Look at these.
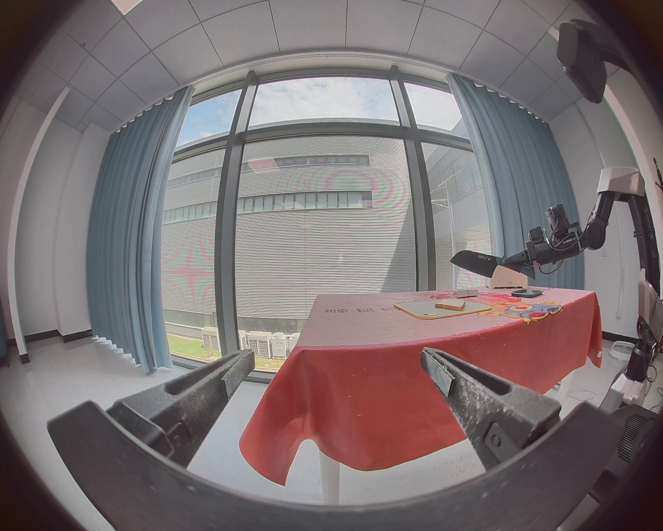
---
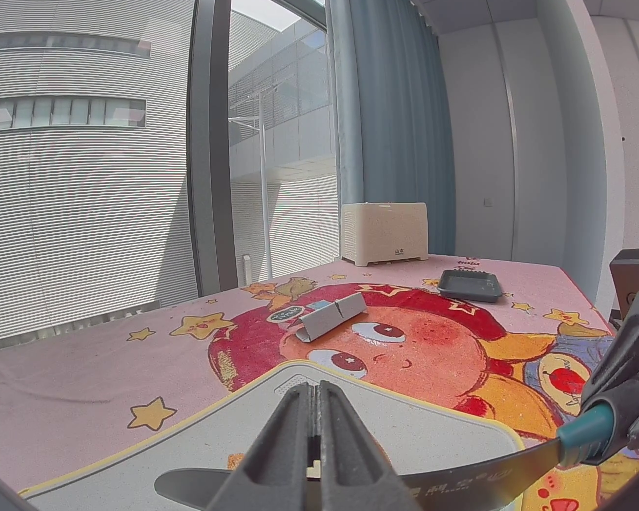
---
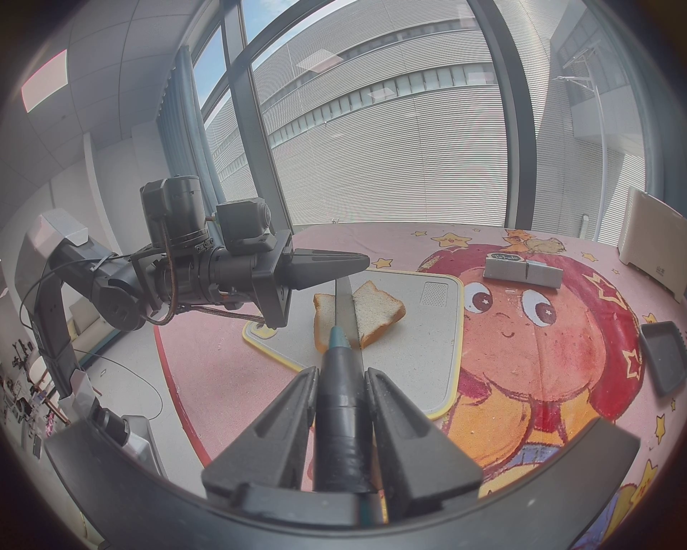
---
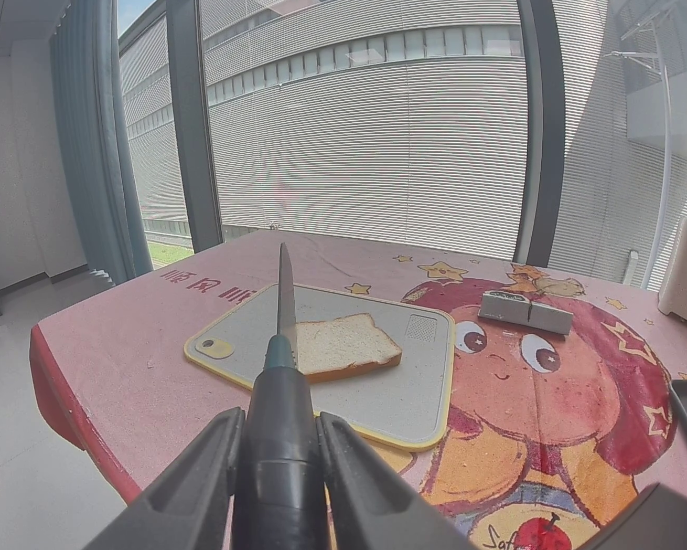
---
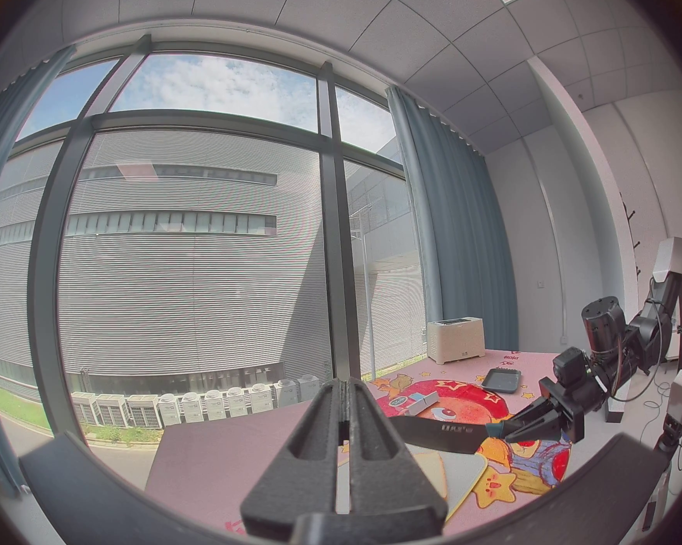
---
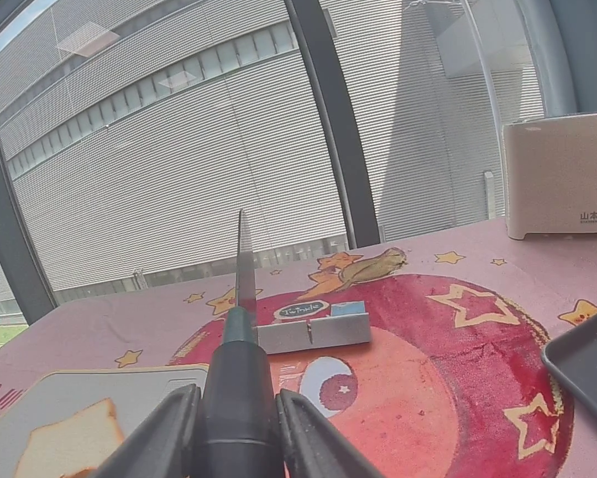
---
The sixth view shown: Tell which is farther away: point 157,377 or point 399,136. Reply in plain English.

Seen from the camera, of point 157,377 and point 399,136 the further one is point 399,136.

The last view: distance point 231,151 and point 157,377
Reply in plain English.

The real-world distance between point 231,151 and point 157,377 is approximately 0.76 m.

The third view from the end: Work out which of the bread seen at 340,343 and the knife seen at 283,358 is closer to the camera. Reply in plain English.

Of the bread seen at 340,343 and the knife seen at 283,358, the camera is closer to the knife.

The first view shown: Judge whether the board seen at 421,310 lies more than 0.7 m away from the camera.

no

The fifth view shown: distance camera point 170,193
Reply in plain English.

The range from the camera to point 170,193 is 0.74 m.

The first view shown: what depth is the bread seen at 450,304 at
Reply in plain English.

The z-distance from the camera to the bread seen at 450,304 is 0.45 m.

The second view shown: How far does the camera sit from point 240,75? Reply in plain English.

In camera coordinates, point 240,75 has a depth of 0.84 m.

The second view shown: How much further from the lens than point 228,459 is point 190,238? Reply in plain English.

Behind point 228,459, at a greater camera distance, sits point 190,238, by 0.70 m.

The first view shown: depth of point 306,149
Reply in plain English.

The depth at point 306,149 is 1.30 m.

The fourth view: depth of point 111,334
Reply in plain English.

Point 111,334 appears at a camera distance of 0.26 m.

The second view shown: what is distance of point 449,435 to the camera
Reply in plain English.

As far as I can tell, point 449,435 is 0.13 m from the camera.

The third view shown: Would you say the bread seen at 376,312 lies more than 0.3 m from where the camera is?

no

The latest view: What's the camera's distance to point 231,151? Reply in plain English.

The z-distance from the camera to point 231,151 is 0.88 m.

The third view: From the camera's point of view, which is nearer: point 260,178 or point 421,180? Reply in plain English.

Depth-wise, of point 260,178 and point 421,180, the nearer is point 421,180.

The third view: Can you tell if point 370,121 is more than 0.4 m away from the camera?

yes

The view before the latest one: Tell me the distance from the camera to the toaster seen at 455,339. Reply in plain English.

The camera sees the toaster seen at 455,339 at a depth of 0.73 m.

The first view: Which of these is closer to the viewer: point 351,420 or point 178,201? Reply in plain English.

Of point 351,420 and point 178,201, the one in front from the camera's view is point 351,420.

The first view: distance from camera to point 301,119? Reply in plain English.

The distance between the lens and point 301,119 is 1.29 m.

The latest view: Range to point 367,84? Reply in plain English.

Looking through the camera, point 367,84 is about 0.76 m away.

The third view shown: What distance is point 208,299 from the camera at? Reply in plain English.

As far as I can tell, point 208,299 is 0.15 m from the camera.

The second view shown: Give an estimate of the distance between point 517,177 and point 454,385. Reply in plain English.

Point 454,385 lies at a distance from point 517,177 of about 2.85 m.

